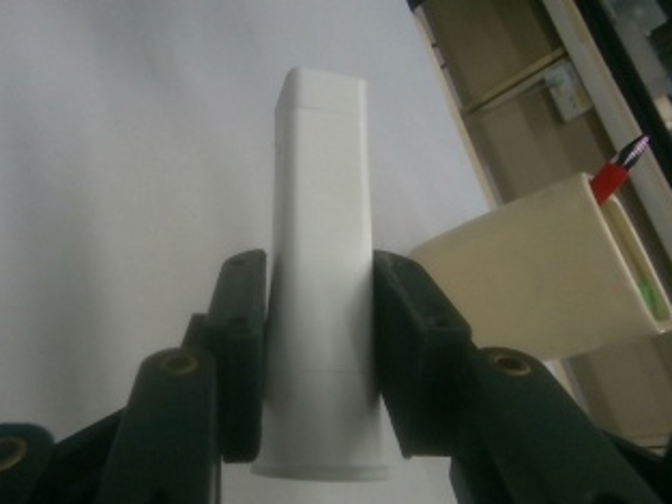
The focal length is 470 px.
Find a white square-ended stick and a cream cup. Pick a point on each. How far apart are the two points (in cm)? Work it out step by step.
White square-ended stick: pixel (320, 282), depth ≈ 8.0 cm
Cream cup: pixel (539, 286), depth ≈ 22.6 cm
Offset in the image plane ≈ 12.1 cm
Depth offset = 22.6 - 8.0 = 14.6 cm
Total distance = √(offset in the image plane² + depth offset²) = √(12.1² + 14.6²) = 19.0 cm
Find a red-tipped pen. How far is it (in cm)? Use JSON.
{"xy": [619, 174], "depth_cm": 22.0}
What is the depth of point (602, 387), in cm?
135.6
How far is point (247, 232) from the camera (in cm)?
21.4
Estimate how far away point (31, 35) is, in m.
0.174
